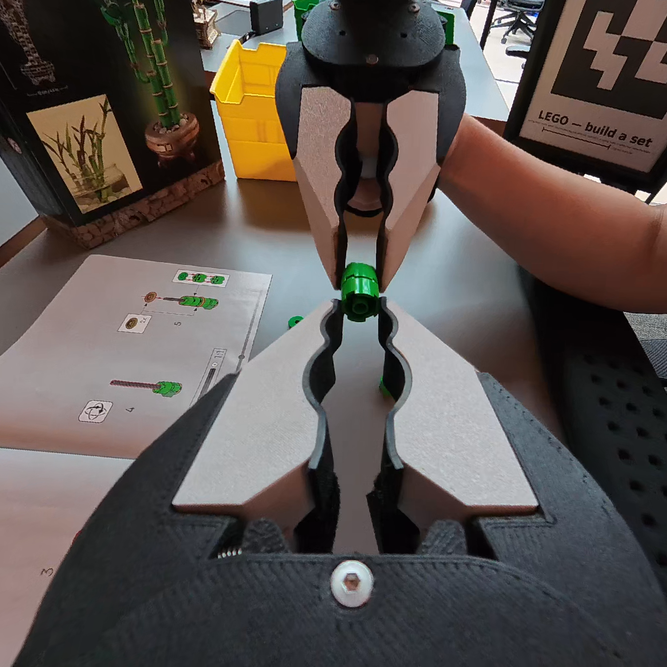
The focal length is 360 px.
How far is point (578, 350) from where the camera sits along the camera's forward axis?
0.974 feet

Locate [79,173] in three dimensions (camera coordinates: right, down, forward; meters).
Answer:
(-0.220, -0.140, 0.337)

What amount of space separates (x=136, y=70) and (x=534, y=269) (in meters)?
0.406

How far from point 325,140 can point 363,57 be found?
50 mm

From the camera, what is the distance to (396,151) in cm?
16.2

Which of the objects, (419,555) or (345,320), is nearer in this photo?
(419,555)

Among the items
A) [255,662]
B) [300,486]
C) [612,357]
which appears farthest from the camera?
[612,357]

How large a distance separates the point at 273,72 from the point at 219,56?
299 millimetres

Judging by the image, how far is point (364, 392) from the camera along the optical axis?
0.287 meters

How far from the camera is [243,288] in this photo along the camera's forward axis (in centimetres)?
35.4

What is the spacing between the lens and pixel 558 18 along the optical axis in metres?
0.449

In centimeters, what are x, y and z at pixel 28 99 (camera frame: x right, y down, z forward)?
(-22.3, -17.3, 28.7)

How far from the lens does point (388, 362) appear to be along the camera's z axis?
0.105 meters

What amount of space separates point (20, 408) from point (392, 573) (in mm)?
302

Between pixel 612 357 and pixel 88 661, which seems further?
pixel 612 357

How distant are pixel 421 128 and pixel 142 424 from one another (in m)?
0.251

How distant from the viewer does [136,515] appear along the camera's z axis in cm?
6.6

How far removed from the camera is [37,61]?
0.924 ft

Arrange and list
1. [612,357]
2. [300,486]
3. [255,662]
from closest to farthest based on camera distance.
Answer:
1. [255,662]
2. [300,486]
3. [612,357]

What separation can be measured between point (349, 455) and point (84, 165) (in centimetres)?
33.8

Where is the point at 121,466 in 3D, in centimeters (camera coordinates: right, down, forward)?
(-13.2, 8.4, 23.9)

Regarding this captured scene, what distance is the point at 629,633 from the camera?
1.76 inches
